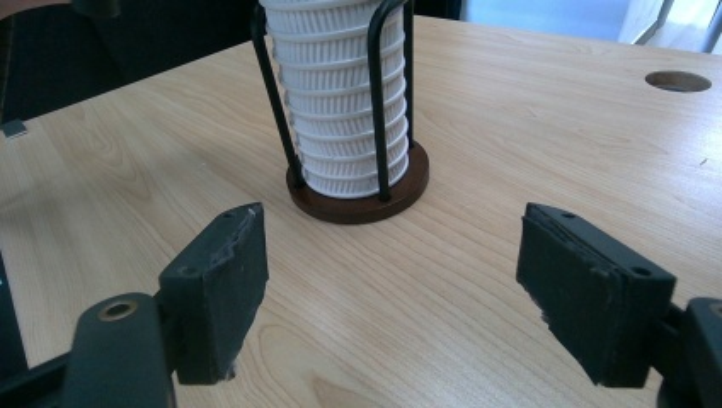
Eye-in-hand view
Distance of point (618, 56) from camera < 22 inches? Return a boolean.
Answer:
True
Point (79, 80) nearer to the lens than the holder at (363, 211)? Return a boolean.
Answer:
False
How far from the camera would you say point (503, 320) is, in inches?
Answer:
7 inches from the camera.
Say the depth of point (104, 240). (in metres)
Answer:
Maybe 0.26 metres.
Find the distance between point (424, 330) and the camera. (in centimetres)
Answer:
18 centimetres from the camera.
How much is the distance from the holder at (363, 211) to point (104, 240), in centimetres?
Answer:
They're about 19 centimetres apart.
